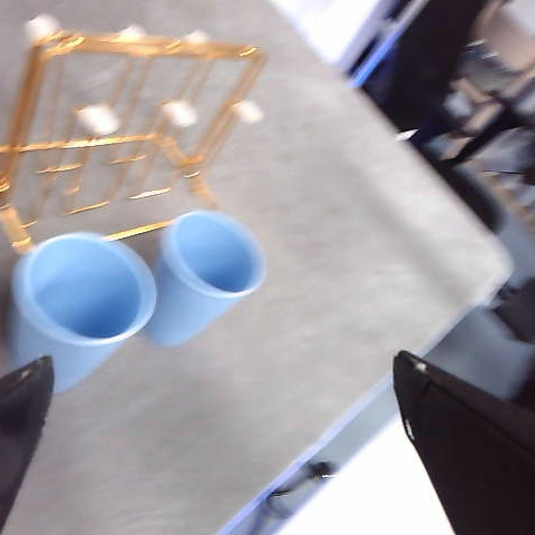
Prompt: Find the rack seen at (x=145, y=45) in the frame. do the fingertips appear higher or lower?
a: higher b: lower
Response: b

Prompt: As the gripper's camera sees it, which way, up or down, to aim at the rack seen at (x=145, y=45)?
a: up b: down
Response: a

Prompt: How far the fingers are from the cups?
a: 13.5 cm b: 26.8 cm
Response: b

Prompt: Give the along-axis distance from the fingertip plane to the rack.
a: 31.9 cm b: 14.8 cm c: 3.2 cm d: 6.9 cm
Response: a

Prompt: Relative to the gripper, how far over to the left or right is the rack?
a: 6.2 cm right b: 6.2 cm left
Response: b

